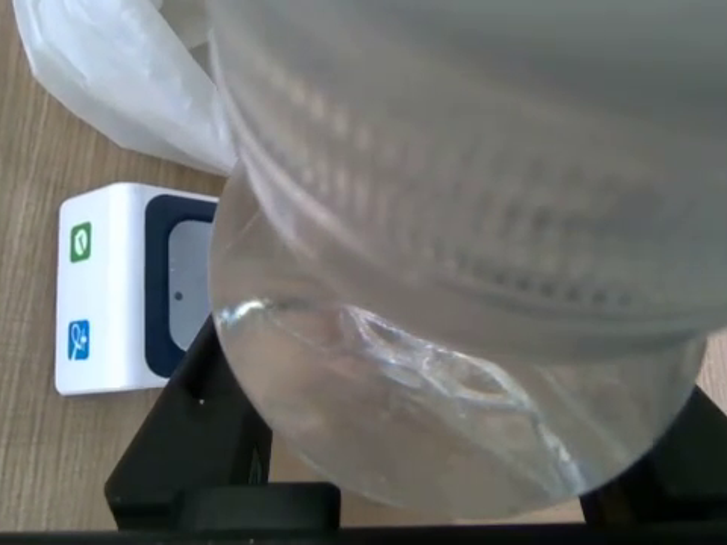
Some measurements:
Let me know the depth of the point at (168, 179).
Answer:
Around 29 cm.
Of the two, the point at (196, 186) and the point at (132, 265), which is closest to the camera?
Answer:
The nearer one is the point at (132, 265).
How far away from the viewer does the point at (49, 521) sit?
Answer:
Somewhere near 22 cm.
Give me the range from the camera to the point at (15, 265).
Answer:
It's roughly 23 cm from the lens.
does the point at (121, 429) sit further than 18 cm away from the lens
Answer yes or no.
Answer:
Yes.
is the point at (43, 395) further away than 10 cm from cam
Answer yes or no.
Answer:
Yes.
